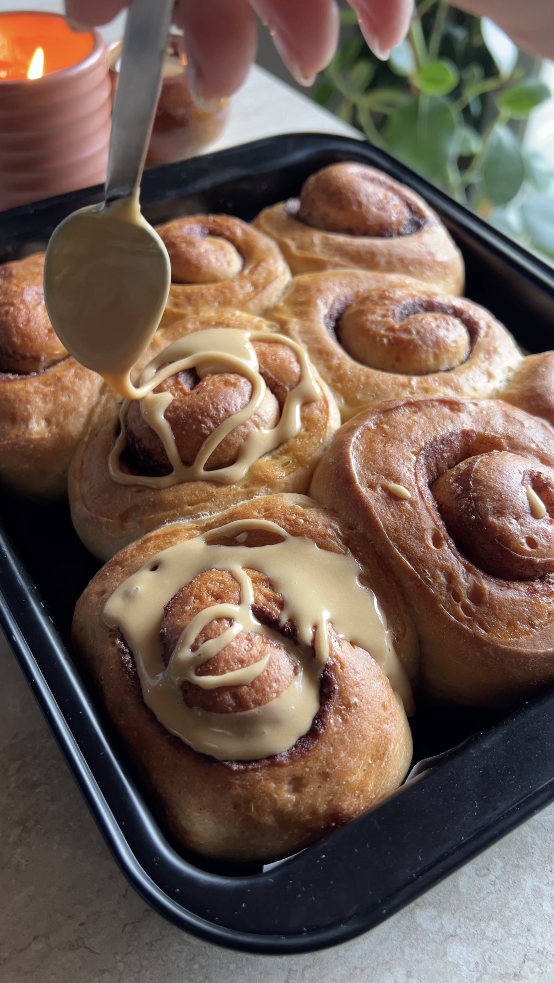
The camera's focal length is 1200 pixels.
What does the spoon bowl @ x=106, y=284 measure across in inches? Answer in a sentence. A grasp on the spoon bowl @ x=106, y=284 requires a jaw opening of about 1.3 in.
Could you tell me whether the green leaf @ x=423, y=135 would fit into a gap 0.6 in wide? no
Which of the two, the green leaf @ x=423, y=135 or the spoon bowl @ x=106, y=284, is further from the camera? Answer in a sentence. Of the green leaf @ x=423, y=135 and the spoon bowl @ x=106, y=284, the one sitting further away is the green leaf.
